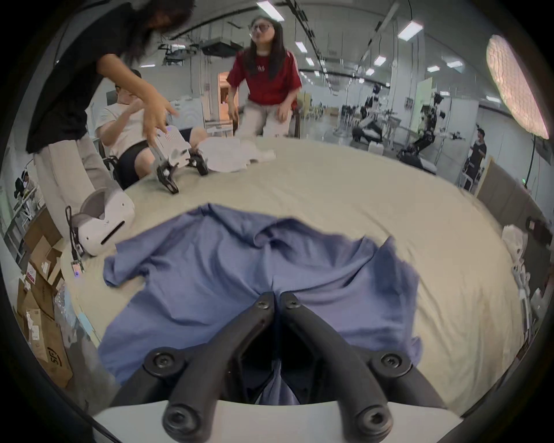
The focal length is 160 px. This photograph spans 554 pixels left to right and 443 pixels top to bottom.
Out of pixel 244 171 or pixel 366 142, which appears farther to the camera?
pixel 366 142

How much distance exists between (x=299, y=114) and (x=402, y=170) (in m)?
0.845

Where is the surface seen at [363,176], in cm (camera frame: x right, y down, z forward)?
(33.1, -17.6, 55.7)

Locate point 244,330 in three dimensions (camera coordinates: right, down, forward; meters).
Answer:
(-0.016, 0.052, 0.066)

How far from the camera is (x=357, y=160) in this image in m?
0.705

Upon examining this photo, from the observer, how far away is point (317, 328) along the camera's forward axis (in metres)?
0.066

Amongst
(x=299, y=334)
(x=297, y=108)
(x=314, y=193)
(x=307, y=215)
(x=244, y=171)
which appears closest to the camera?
(x=299, y=334)

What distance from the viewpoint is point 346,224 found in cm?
33.6

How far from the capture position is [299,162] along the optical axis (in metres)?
0.610

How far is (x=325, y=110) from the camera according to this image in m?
5.249

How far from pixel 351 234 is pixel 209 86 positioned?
799.2cm

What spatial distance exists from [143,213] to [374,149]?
363.1cm

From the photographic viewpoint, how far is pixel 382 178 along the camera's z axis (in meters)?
0.561

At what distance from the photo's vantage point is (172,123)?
154.0cm

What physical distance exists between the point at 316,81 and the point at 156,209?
7.161 meters

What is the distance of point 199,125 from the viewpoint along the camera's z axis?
194.4cm

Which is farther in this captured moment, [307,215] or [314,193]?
[314,193]

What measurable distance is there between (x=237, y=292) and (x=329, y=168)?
546 mm

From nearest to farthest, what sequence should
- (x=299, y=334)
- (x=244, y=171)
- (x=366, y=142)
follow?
(x=299, y=334) < (x=244, y=171) < (x=366, y=142)

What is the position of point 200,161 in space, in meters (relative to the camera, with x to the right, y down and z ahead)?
(-0.248, -0.195, 0.466)

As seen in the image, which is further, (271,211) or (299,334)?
(271,211)

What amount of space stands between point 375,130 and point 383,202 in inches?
159.93

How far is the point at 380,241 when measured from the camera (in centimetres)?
29.8
